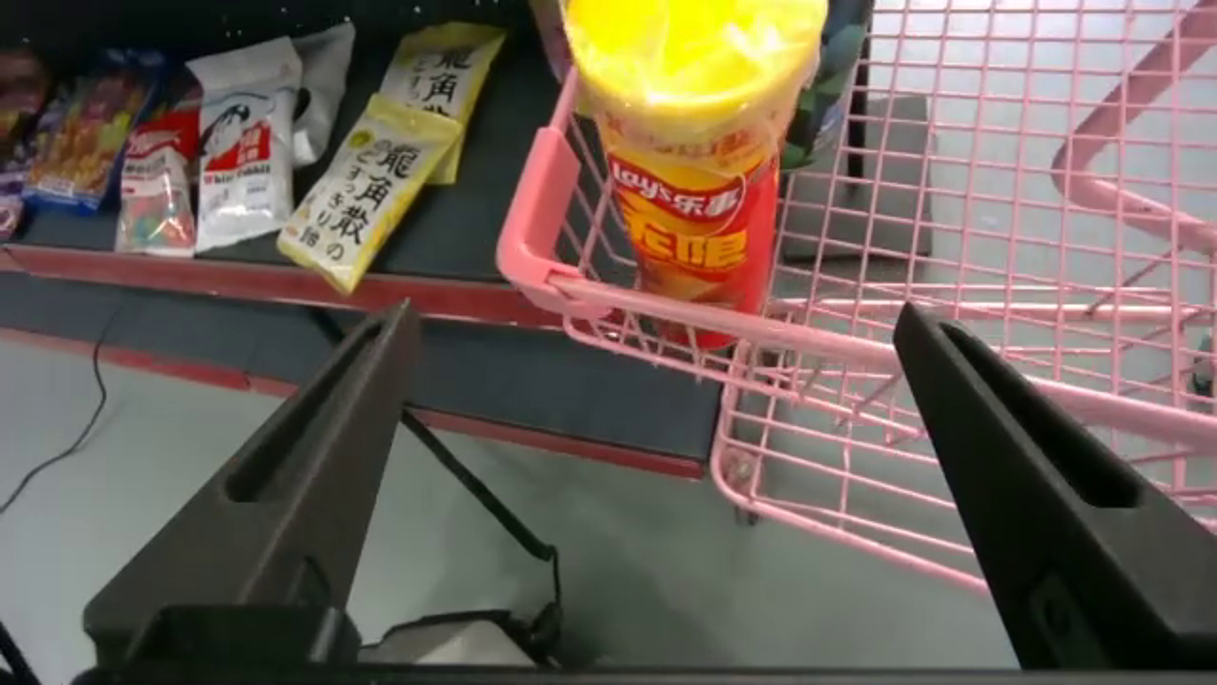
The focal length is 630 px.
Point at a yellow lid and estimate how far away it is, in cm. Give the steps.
Location: (687, 58)
Opposite edges: (575, 58), (814, 58)
Size in pixels = 814 - 575 = 239 px
Actual size ~ 6.1 cm
Distance = focal length * actual size / size in pixels = 630 * 6.1 / 239 = 16.1 cm
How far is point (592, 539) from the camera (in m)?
0.946
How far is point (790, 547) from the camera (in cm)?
85.8
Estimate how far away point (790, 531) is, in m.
0.865
